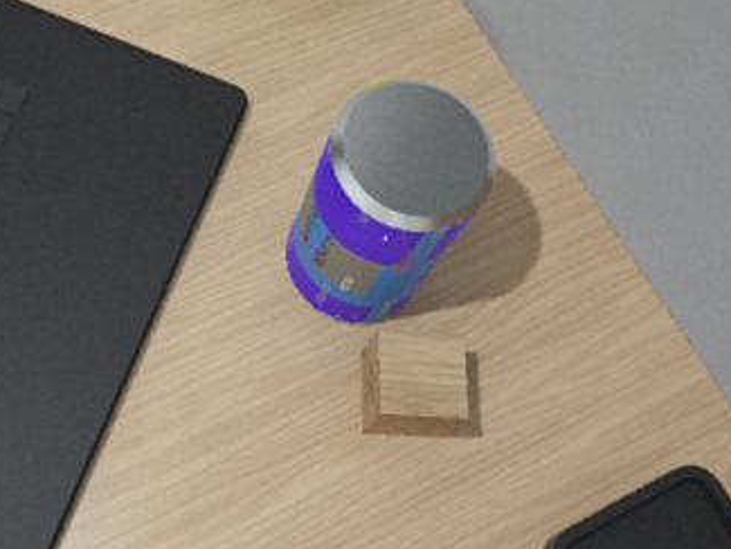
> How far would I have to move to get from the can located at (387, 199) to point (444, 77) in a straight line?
Approx. 0.188 m.
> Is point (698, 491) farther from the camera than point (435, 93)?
Yep.
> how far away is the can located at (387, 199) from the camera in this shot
Approx. 0.452 m.
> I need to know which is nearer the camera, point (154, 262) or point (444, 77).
Point (154, 262).
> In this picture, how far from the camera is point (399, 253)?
Approx. 0.476 m.
